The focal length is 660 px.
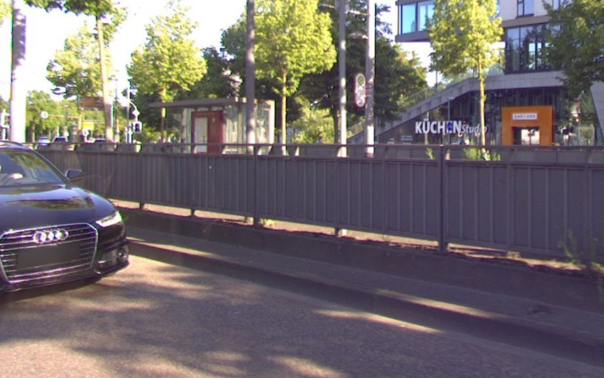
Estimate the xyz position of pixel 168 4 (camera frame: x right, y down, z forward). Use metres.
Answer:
(-6.78, -9.32, 35.06)

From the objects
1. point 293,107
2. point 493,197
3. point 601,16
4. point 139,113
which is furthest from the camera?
point 139,113

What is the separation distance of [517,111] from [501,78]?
3.01 m

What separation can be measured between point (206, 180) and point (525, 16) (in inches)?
1649

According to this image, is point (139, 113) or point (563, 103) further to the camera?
point (139, 113)

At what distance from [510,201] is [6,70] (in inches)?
583

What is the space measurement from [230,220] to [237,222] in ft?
0.41

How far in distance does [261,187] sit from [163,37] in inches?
1076

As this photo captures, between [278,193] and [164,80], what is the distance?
1092 inches

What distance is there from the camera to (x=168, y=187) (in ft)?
31.4

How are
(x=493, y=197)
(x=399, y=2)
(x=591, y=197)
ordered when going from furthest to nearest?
(x=399, y=2), (x=493, y=197), (x=591, y=197)

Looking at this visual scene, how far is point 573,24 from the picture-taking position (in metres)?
26.8

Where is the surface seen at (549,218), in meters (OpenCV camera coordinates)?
(1.94, 0.24, 4.94)

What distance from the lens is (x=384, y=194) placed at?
21.0ft

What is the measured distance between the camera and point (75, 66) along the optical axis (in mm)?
40651

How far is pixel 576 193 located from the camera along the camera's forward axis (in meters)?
4.79

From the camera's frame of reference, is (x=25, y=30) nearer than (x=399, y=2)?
Yes

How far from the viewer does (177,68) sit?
3404 centimetres

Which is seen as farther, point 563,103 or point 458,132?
point 563,103

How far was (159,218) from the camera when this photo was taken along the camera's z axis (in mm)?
9473

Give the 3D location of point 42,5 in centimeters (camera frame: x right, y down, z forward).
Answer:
(-451, -318, 1233)

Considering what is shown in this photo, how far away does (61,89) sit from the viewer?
140 ft

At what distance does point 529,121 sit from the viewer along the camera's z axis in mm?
44813
